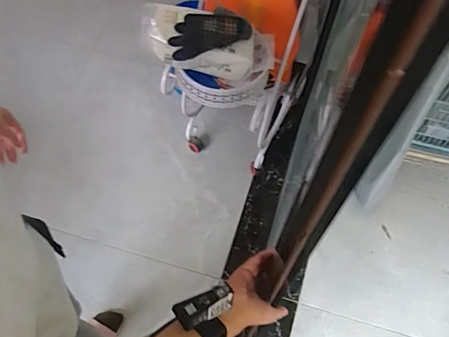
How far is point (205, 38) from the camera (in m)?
0.970
